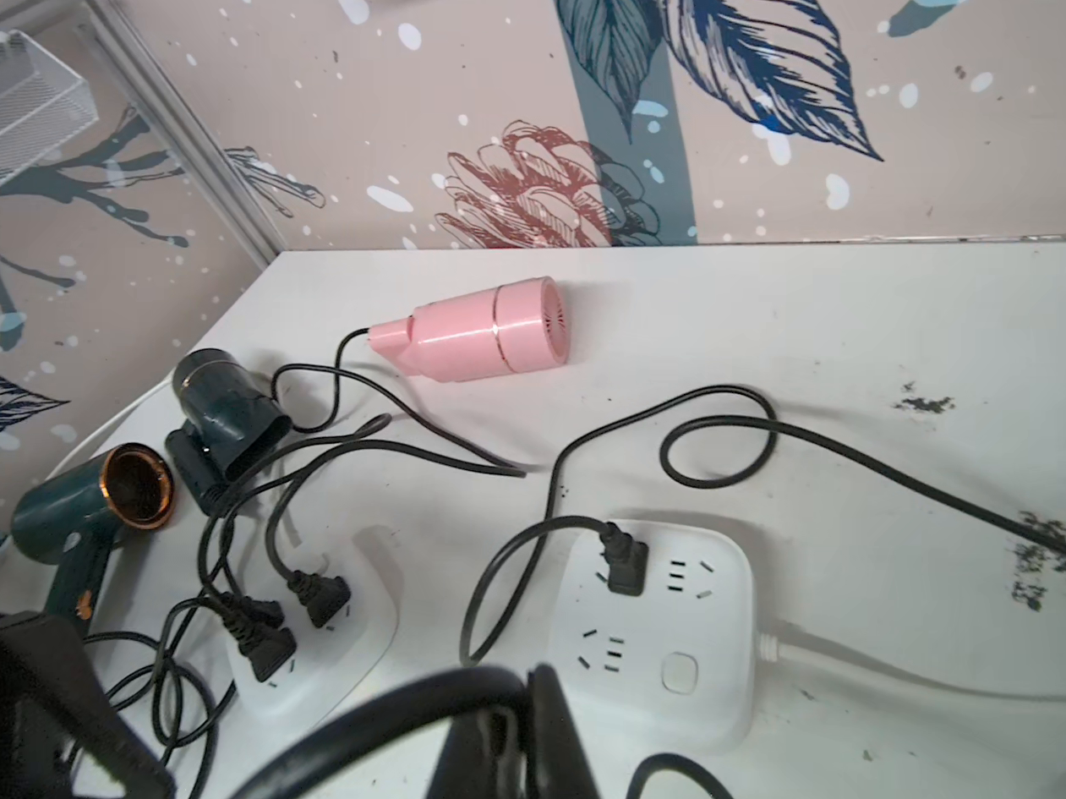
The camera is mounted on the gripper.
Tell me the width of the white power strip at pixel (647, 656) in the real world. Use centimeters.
About 9.8cm
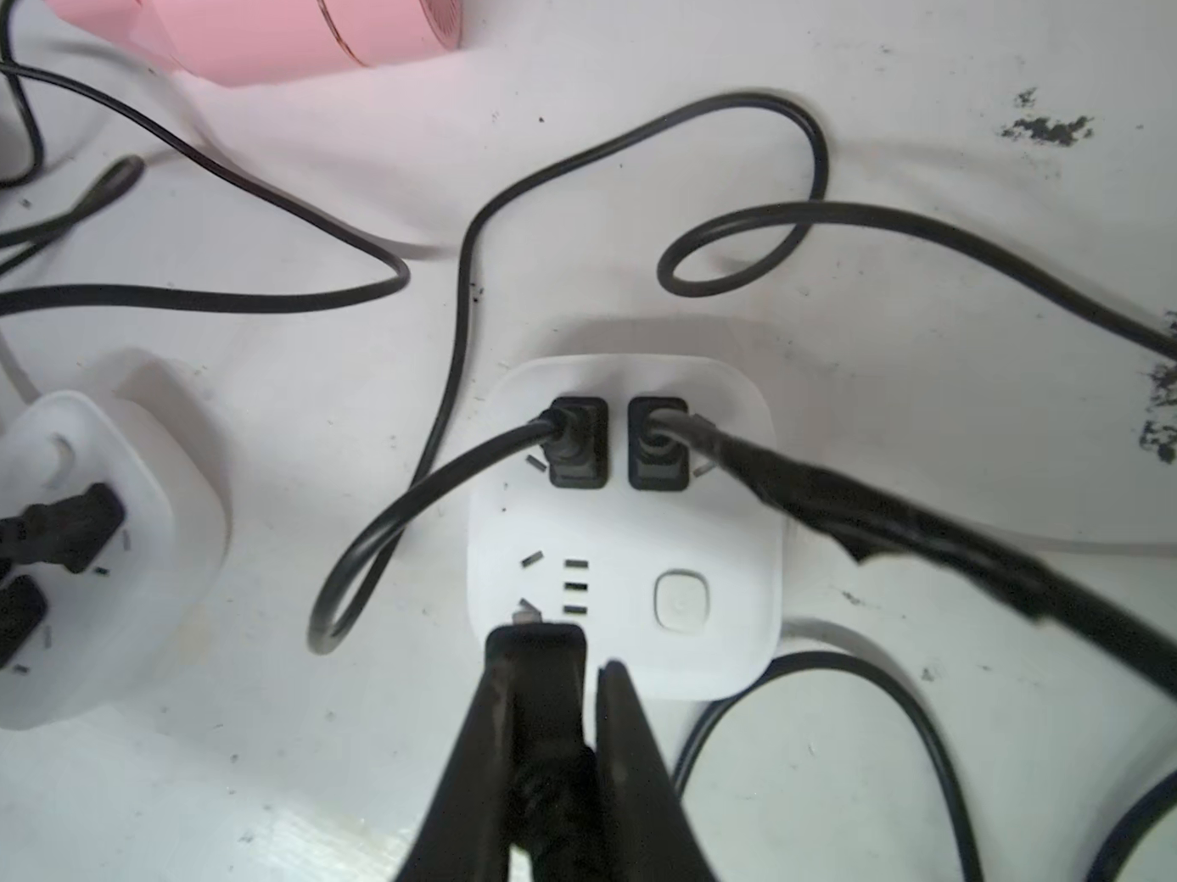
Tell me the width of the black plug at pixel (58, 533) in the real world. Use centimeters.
About 2.1cm
